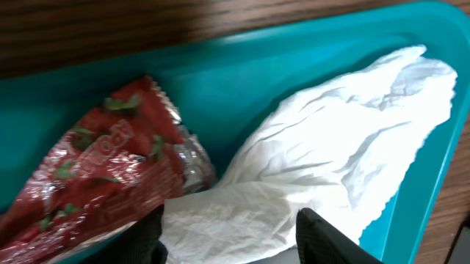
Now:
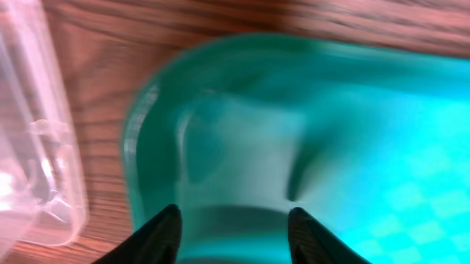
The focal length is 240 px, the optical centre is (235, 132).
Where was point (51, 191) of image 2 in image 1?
out of view
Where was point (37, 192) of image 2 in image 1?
out of view
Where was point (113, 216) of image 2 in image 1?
out of view
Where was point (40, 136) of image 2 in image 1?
out of view
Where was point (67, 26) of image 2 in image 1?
out of view
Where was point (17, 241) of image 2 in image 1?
out of view
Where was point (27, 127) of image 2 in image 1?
out of view
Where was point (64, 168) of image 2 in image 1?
out of view
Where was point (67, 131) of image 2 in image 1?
out of view
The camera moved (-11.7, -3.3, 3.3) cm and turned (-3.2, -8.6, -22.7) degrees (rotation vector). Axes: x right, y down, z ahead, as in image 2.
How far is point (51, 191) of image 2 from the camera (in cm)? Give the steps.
In image 1: out of view, so can't triangulate
Estimated depth: about 11.5 cm
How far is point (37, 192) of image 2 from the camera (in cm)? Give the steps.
In image 1: out of view, so can't triangulate
Estimated depth: about 11.5 cm
